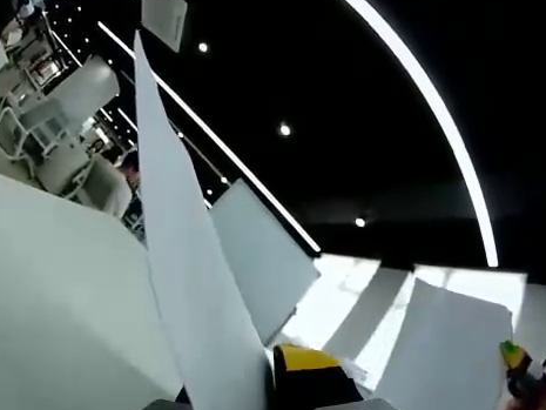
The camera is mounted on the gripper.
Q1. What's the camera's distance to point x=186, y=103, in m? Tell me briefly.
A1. The estimated depth of point x=186, y=103 from the camera is 4.098 m.

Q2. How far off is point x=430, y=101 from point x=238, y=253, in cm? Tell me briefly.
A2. The segment joining point x=238, y=253 and point x=430, y=101 has a length of 165.4 cm.

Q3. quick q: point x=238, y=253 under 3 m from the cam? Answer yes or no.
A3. yes

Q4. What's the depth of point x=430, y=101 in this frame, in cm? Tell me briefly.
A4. Point x=430, y=101 appears at a camera distance of 138.0 cm.

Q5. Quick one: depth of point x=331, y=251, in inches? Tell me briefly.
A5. From where the picture was taken, point x=331, y=251 is about 197.8 in away.

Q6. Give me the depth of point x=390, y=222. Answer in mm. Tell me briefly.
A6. Relative to the camera, point x=390, y=222 sits at a depth of 3144 mm.

